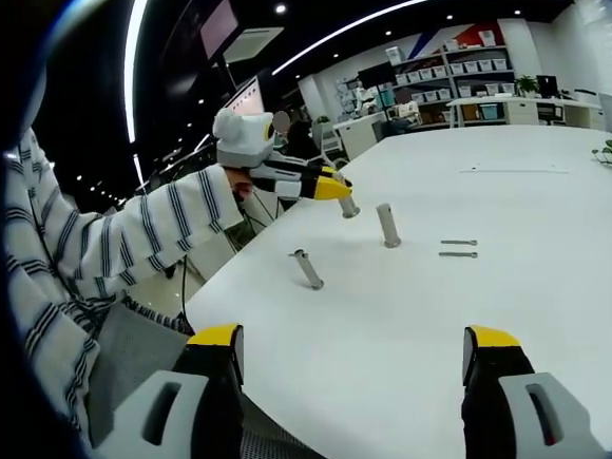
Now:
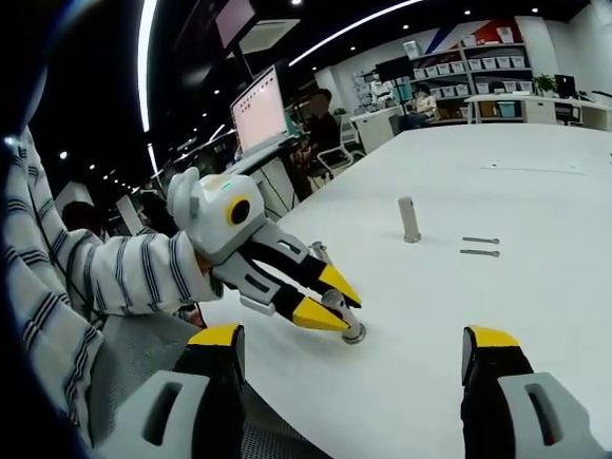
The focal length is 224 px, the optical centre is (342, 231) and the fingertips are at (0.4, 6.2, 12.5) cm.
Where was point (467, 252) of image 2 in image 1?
[445, 255]
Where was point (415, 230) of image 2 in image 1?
[394, 235]
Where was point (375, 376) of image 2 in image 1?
[362, 376]
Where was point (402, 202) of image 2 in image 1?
[381, 208]
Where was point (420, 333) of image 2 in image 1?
[402, 335]
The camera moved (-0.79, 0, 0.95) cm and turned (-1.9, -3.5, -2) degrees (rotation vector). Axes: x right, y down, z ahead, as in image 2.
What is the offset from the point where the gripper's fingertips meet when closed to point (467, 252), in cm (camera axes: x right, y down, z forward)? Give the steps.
Same point in image 1: (445, 255)
Lens distortion: too large to triangulate
Depth ≈ 25.4 cm
Right of the camera ≈ 16.0 cm
Down from the camera ≈ 2.7 cm
From the fingertips = (right, down, depth) − fingertips = (16.0, 2.7, 25.4) − (0.4, 6.2, 12.5) = (15.6, -3.5, 12.9) cm
Between the fingers? no
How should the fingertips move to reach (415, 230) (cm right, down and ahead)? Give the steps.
Same point in image 1: (394, 235)
Lens distortion: small
With the camera's turn undone = (394, 235) rotated by (1.9, 3.5, 2) degrees = (409, 230)
Parallax in x = 409 − 415 = -6 px, too small to triangulate
Depth ≈ 30.6 cm
Right of the camera ≈ 10.3 cm
Down from the camera ≈ -0.1 cm
From the fingertips = (right, down, depth) − fingertips = (10.3, -0.1, 30.6) − (0.4, 6.2, 12.5) = (9.9, -6.3, 18.1) cm
Between the fingers? no
